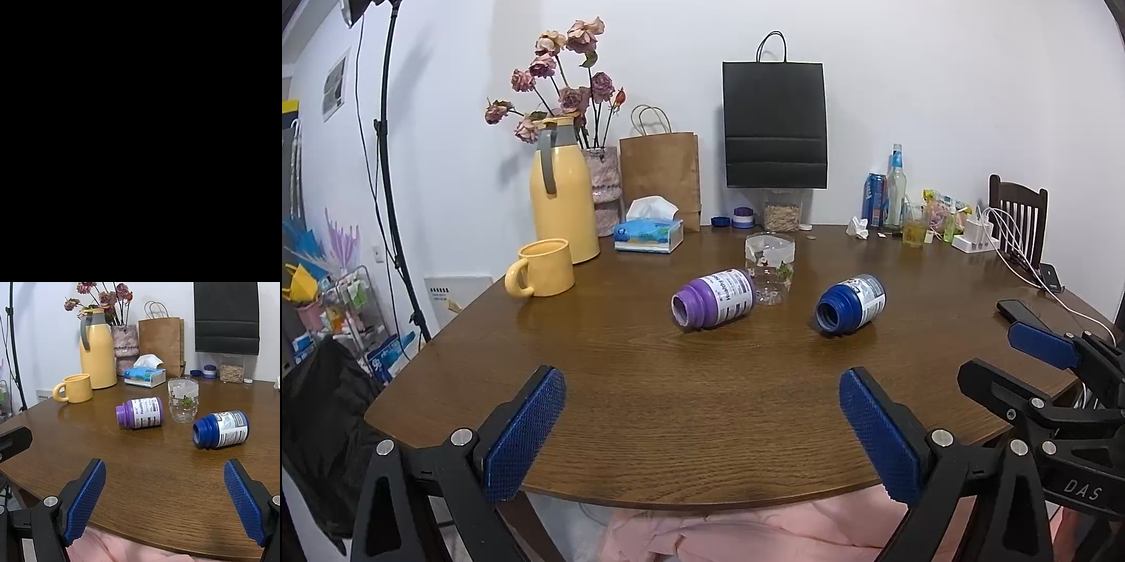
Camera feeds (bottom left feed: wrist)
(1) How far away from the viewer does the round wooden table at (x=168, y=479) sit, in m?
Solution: approximately 0.291 m
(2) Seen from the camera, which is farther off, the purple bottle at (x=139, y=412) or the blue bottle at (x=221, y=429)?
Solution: the purple bottle
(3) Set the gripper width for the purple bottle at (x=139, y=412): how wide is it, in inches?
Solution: approximately 2.5 in
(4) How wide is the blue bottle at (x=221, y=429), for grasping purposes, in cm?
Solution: approximately 6.4 cm
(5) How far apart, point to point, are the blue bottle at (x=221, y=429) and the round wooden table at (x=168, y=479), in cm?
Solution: approximately 12.3 cm
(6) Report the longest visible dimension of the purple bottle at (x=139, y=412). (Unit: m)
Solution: approximately 0.099 m
